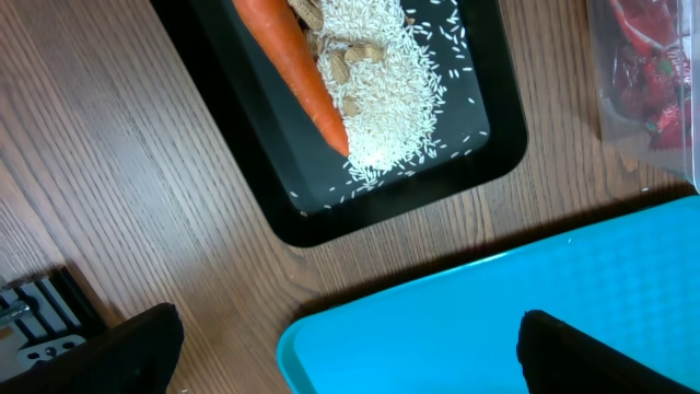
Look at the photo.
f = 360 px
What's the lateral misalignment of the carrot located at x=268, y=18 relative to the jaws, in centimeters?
left by 5.0
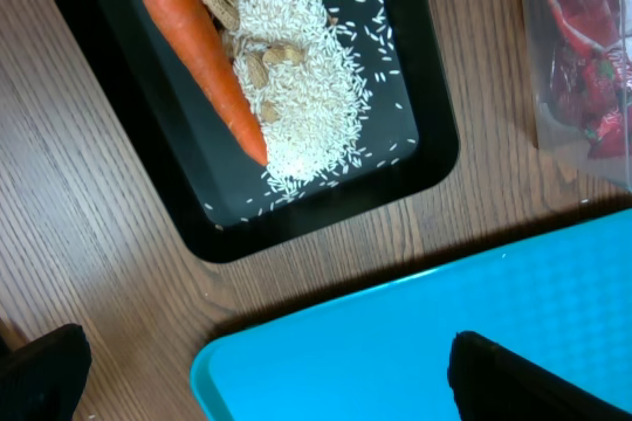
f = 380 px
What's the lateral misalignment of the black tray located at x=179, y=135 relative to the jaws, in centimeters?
left by 6.4
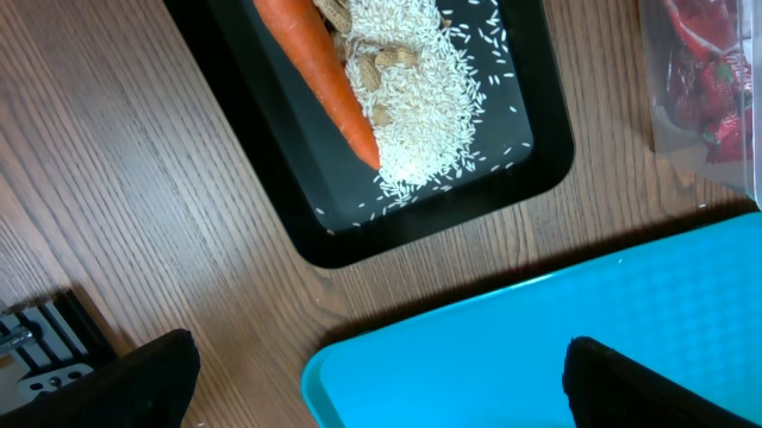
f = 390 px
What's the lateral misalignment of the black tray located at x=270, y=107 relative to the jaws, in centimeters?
left by 7.5
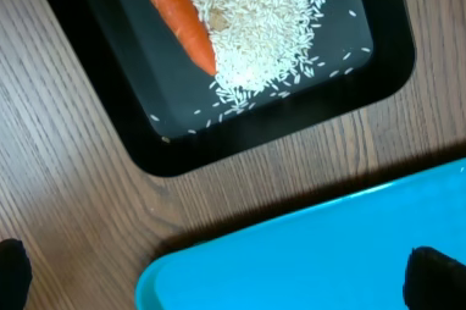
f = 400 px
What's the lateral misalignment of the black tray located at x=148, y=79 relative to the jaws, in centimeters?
left by 4.9
